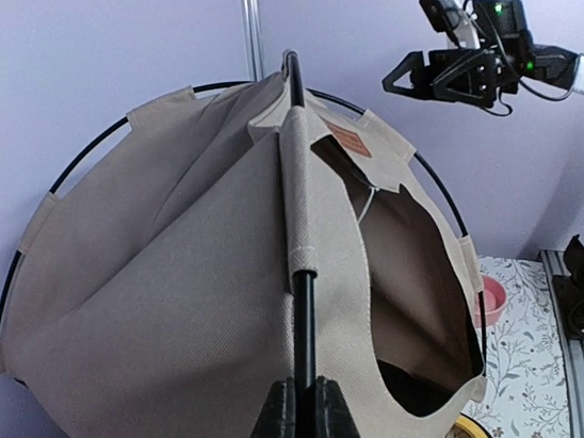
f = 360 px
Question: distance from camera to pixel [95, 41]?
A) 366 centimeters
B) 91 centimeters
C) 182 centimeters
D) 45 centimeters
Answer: D

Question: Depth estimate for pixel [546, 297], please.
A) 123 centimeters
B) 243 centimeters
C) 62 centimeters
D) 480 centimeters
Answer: C

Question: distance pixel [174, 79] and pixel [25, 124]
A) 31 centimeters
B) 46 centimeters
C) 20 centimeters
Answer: A

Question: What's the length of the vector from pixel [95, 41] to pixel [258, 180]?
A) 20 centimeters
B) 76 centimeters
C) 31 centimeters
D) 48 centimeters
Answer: D

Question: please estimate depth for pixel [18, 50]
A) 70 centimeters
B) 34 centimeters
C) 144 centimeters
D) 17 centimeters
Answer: B

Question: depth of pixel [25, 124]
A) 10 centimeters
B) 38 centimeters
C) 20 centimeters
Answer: B

